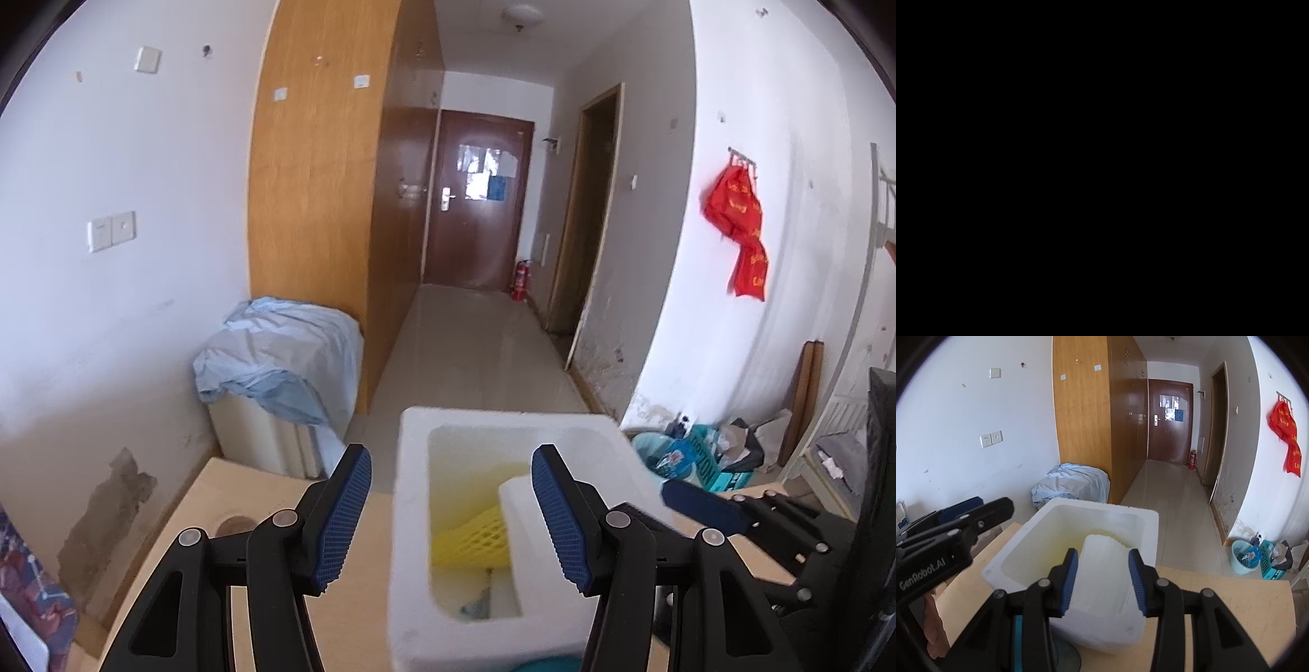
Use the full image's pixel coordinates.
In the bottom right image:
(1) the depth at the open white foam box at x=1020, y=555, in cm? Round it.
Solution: About 18 centimeters.
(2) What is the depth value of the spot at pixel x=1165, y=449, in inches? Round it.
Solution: About 131 inches.
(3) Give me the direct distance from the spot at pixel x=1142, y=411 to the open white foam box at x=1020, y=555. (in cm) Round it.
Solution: About 301 centimeters.
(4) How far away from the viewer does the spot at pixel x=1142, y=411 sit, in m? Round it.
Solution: About 2.39 meters.
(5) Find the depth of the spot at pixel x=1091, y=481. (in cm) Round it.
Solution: About 133 centimeters.
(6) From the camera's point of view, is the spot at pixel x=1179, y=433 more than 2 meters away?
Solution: Yep.
